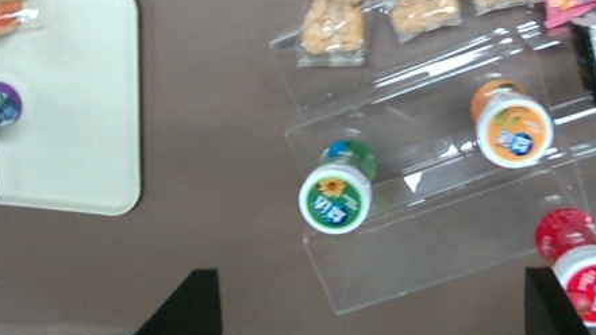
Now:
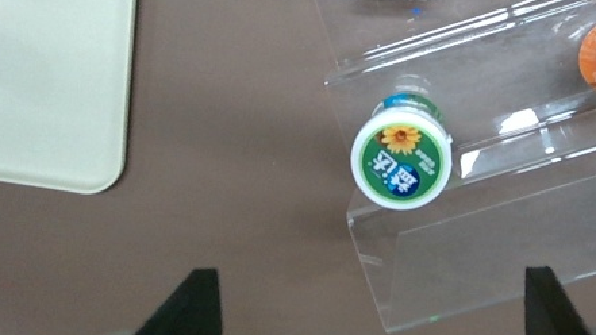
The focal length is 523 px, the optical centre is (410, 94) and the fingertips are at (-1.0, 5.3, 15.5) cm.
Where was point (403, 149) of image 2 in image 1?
[334, 194]
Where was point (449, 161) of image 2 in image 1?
[367, 199]
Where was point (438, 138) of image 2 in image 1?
[358, 185]
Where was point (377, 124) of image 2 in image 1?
[315, 178]
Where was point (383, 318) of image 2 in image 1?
[334, 304]
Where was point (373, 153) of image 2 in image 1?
[314, 197]
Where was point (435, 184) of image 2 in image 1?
[358, 216]
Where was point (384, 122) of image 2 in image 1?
[320, 176]
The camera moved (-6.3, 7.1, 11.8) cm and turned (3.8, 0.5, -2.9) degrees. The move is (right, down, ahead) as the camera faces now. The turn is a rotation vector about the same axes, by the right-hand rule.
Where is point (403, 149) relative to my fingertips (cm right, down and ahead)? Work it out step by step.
Same point in image 1: (334, 194)
Lens distortion: small
Without the rotation = (334, 194) rotated by (-3.8, -0.5, 2.9) degrees = (322, 226)
Shift in x = 322 − 403 = -81 px
Pixels from centre = 322 − 410 = -88 px
Depth = (focal length × move right − pixels from centre × move ahead) ÷ shift = (523 × (-6.3) − (-88) × 11.8) ÷ (-81) = (-3294.9 − (-1038.4)) ÷ (-81) = -2256.5 ÷ (-81) = 27.9 cm
Right of the camera = (x − centre x) × depth ÷ focal length = (403 − 410) × 27.9 ÷ 523 = -0.4 cm
Down from the camera = (y − centre y) × depth ÷ focal length = (149 − 94) × 27.9 ÷ 523 = 2.9 cm
From the fingertips = (right, down, depth) − fingertips = (-0.4, 2.9, 27.9) − (-1.0, 5.3, 15.5) = (0.6, -2.4, 12.4) cm
Is that point where the fingertips would close? no
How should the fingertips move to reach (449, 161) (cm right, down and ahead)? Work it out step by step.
Same point in image 1: (367, 199)
Lens distortion: small
Without the rotation = (367, 199) rotated by (-3.8, -0.5, 2.9) degrees = (355, 233)
Shift in x = 355 − 449 = -94 px
Pixels from centre = 355 − 410 = -55 px
Depth = (focal length × move right − pixels from centre × move ahead) ÷ shift = (523 × (-6.3) − (-55) × 11.8) ÷ (-94) = (-3294.9 − (-649)) ÷ (-94) = -2645.9 ÷ (-94) = 28.1 cm
Right of the camera = (x − centre x) × depth ÷ focal length = (449 − 410) × 28.1 ÷ 523 = 2.1 cm
Down from the camera = (y − centre y) × depth ÷ focal length = (161 − 94) × 28.1 ÷ 523 = 3.6 cm
From the fingertips = (right, down, depth) − fingertips = (2.1, 3.6, 28.1) − (-1.0, 5.3, 15.5) = (3.1, -1.7, 12.6) cm
Is that point where the fingertips would close? no
